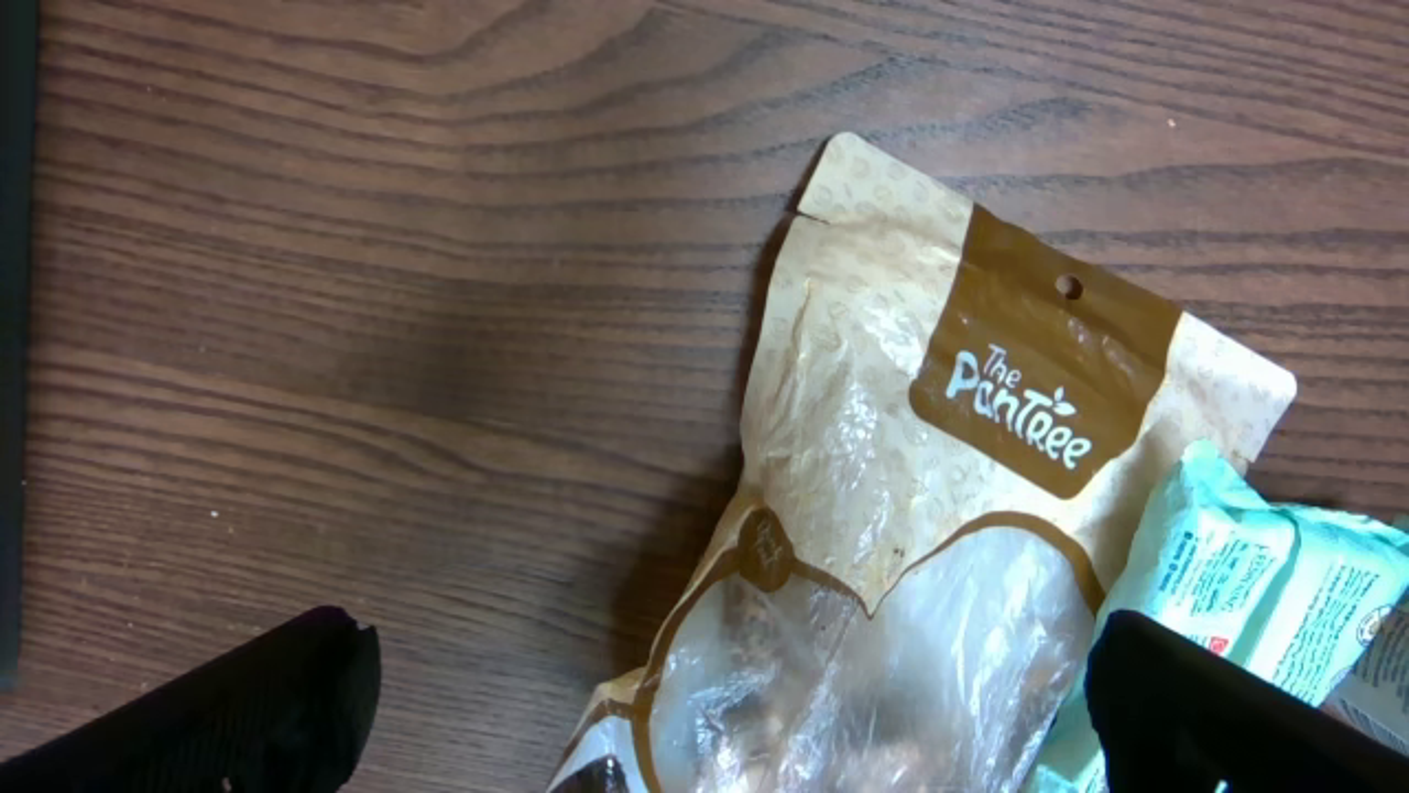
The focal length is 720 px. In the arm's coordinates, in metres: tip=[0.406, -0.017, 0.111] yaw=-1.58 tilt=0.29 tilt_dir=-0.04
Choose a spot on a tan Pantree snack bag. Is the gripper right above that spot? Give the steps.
Tan Pantree snack bag: pixel (985, 388)
Going straight down, the gripper lands at: (700, 447)
Gap right in the image ≈ 0.072 m
Gap up in the image ≈ 0.022 m
Image right, in the arm's axes = (cos(yaw), sin(yaw)) = (cos(-1.58), sin(-1.58)) = (-0.009, -1.000)
Image up, in the arm's axes = (-sin(yaw), cos(yaw)) = (1.000, -0.009)
Move = gap right × image right + gap up × image up = 0.072 × (-0.009, -1.000) + 0.022 × (1.000, -0.009) = (0.021, -0.072) m
Goal = tip + move = (0.406, -0.017) + (0.021, -0.072) = (0.427, -0.089) m
Distance to move = √(0.021² + (-0.072)²) = 0.075 m
Lined up (within 0.02 m)? 0.075 ≥ 0.02, so no
